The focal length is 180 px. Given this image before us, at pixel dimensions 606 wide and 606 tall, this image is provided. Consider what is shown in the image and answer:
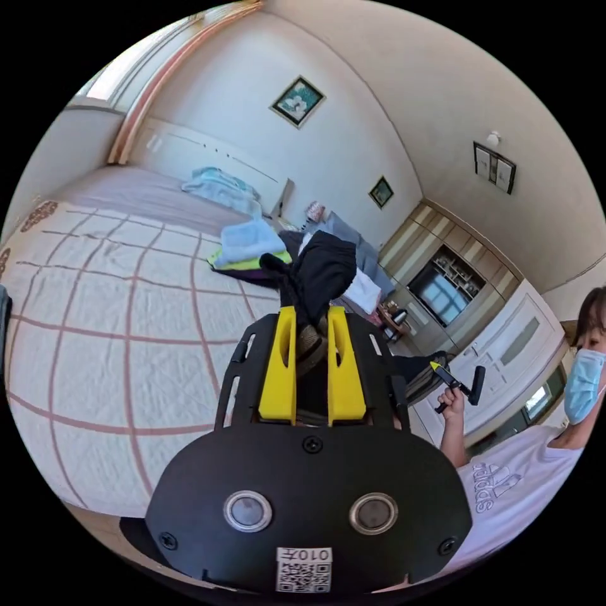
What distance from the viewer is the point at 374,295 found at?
110.0 centimetres

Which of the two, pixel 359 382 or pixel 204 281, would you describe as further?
pixel 204 281

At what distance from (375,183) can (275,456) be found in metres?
4.31

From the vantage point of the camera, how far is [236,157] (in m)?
1.71

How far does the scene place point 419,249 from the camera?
13.464 ft

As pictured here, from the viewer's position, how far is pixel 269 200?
2.37 metres

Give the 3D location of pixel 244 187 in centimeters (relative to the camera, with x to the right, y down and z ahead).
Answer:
(-76.3, -155.3, 186.3)

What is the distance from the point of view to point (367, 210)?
11.388 feet

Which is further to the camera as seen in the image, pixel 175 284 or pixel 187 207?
pixel 187 207

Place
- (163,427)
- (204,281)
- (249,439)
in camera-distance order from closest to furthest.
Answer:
(249,439), (163,427), (204,281)

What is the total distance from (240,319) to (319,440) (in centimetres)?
62.1

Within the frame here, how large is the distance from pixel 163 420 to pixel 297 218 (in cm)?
321.8

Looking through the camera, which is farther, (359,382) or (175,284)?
(175,284)

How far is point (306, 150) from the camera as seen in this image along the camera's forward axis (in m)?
2.05

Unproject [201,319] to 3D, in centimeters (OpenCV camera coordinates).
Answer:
(-32.9, 3.3, 51.0)

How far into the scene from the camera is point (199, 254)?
0.75 metres

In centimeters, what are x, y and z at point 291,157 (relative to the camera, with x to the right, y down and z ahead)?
(-19.7, -225.5, 205.3)

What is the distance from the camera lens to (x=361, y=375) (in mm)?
75

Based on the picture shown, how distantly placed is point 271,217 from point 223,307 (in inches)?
88.64

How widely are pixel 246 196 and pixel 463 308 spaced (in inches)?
203.42

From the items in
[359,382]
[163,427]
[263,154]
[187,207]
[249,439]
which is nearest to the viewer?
[249,439]

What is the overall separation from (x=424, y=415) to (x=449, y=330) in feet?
8.01

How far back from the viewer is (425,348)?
3.88 m
